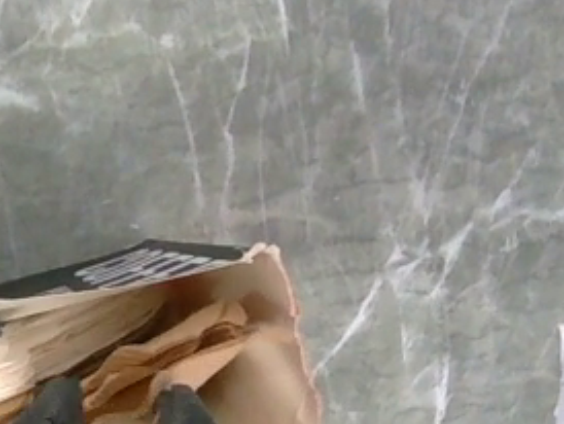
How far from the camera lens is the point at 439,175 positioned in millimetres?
351

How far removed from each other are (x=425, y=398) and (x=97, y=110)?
181 mm

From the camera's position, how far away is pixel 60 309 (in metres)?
0.176

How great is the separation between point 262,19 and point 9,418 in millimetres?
194

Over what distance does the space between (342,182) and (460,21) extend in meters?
0.082

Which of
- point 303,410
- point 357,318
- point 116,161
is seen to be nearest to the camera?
point 303,410

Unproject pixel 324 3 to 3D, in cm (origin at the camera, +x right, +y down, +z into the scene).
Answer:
(1.5, -8.1, 33.2)

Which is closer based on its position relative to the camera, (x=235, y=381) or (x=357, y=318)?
(x=235, y=381)

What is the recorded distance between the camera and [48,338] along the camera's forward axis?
178mm

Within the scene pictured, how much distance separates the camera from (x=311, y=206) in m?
0.331

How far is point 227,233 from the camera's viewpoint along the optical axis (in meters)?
0.319

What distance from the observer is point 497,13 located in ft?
1.177

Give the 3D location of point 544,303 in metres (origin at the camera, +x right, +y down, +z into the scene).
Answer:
(0.112, 0.041, 0.370)

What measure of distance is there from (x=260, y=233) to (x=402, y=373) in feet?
0.285

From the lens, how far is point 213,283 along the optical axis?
19.3cm

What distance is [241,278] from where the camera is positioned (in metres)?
0.191

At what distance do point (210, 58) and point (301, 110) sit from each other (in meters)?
0.041

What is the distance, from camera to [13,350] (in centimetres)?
17.7

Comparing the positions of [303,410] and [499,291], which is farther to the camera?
[499,291]

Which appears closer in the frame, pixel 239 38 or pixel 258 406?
pixel 258 406

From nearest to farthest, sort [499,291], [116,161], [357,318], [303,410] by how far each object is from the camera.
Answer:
[303,410]
[116,161]
[357,318]
[499,291]

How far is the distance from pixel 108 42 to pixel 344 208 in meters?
0.114

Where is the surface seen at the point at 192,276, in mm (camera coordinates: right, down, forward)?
(-22, 15, 192)
